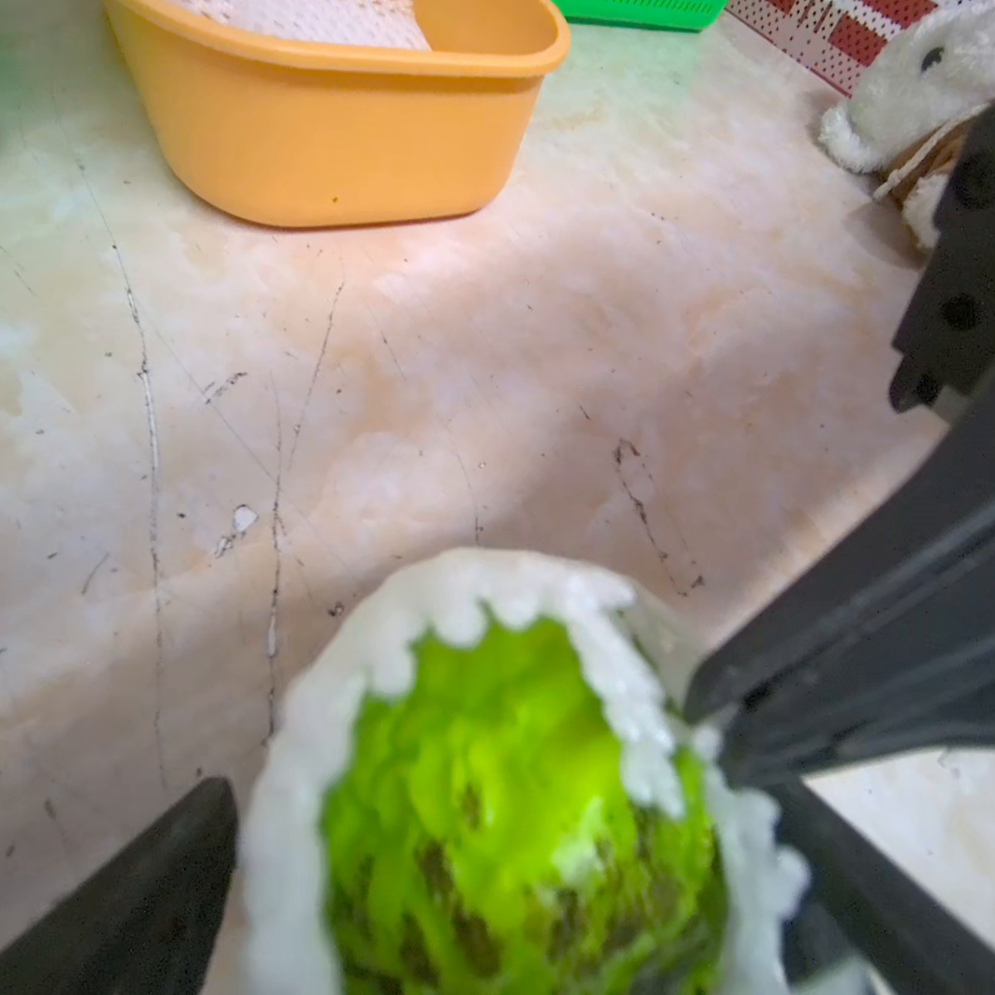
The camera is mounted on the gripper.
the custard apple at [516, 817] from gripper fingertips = 3 cm.
